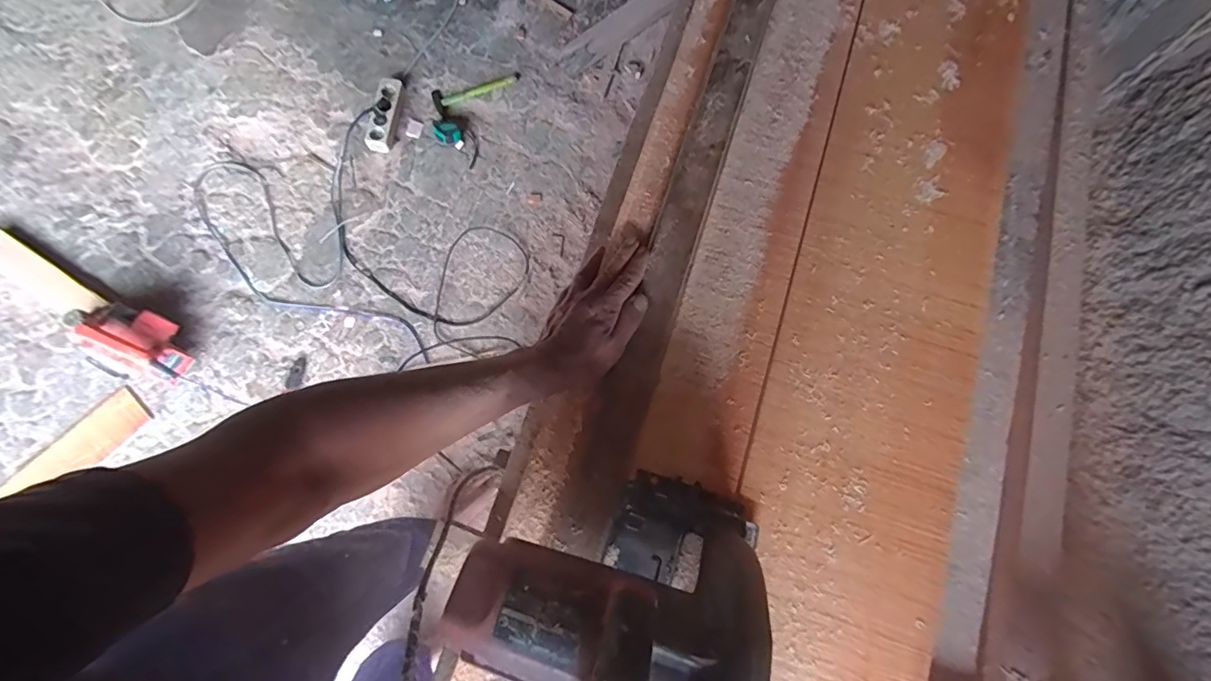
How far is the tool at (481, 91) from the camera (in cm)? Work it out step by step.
Opposite edges: (432, 99), (520, 77)
Actual size across the line of sight ≈ 25.6 cm
Size in the image = √((520 - 432)² + (99 - 77)²) = 91 px
Focal length ≈ 530 px
Depth = focal length × actual size / size in the image = 530 × 25.6 / 91 = 149.1 cm
